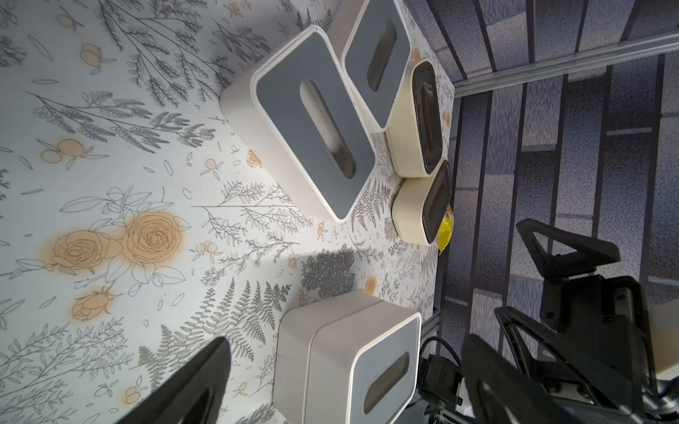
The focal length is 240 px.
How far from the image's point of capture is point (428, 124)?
459 millimetres

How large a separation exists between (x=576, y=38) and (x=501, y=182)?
14.55 inches

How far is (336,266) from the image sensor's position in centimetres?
38.9

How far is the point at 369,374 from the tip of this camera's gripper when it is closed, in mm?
202

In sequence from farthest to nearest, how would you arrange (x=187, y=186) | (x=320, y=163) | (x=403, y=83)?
1. (x=403, y=83)
2. (x=320, y=163)
3. (x=187, y=186)

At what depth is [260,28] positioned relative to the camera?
10.20 inches

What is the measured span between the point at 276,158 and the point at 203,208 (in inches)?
3.26

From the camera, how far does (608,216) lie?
23.46 inches

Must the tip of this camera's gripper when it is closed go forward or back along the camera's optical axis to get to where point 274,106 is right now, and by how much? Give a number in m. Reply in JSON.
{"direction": "forward", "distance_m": 0.117}

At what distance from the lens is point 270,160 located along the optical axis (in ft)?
0.836

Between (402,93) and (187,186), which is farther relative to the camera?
(402,93)

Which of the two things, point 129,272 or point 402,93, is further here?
point 402,93

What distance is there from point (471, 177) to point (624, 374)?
27.48 inches

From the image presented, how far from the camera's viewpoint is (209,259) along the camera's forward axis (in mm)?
235

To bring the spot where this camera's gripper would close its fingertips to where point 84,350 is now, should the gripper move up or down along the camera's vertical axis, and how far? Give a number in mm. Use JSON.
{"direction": "down", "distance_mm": 45}

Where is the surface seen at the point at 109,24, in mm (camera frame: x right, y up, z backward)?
(-168, 125, -171)

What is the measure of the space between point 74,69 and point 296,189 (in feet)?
0.602

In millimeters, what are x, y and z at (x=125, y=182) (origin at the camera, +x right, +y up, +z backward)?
(-168, 20, -183)

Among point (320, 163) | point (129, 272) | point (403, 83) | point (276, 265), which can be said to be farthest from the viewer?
point (403, 83)

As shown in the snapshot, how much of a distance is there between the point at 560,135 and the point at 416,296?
1.922 feet

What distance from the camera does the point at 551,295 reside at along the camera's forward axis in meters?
0.248

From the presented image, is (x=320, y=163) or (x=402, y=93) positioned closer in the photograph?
(x=320, y=163)

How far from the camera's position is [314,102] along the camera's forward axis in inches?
9.95

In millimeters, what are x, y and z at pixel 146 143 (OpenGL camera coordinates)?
(-158, 51, -192)

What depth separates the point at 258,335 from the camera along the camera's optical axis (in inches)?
11.17

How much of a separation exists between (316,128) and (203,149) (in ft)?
0.362

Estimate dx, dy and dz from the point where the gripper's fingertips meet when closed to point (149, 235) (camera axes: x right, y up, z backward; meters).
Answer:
(-0.161, 0.031, -0.102)
